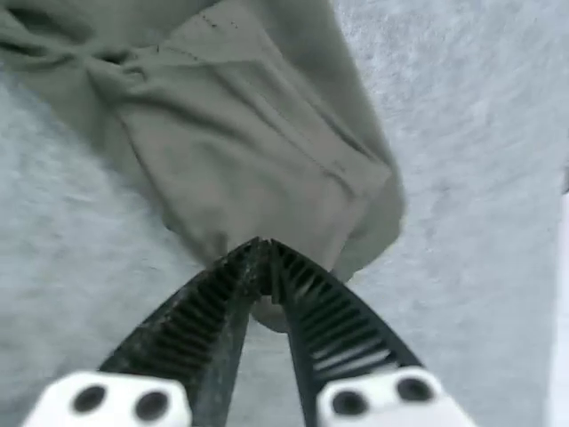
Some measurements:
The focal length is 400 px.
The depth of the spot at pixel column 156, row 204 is 17.7 cm.
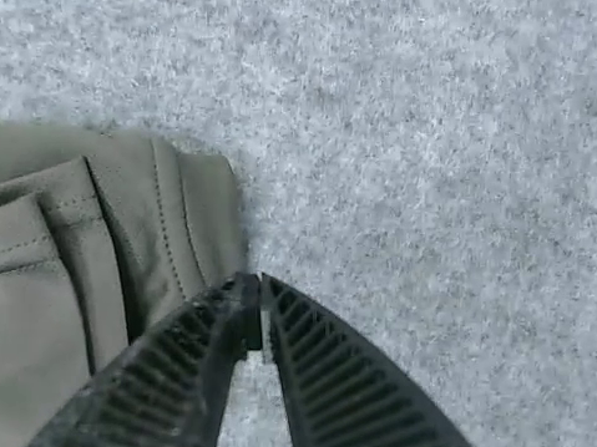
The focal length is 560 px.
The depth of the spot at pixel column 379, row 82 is 20.4 cm.
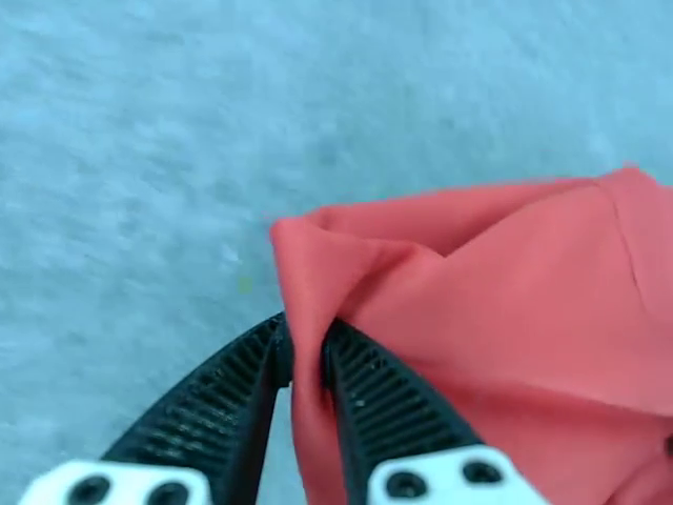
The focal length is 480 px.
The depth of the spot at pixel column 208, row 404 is 9.3 cm.
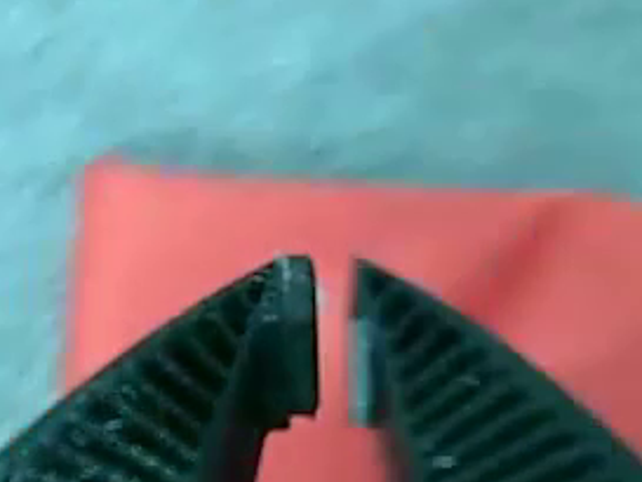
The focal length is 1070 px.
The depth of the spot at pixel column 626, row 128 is 21.4 cm.
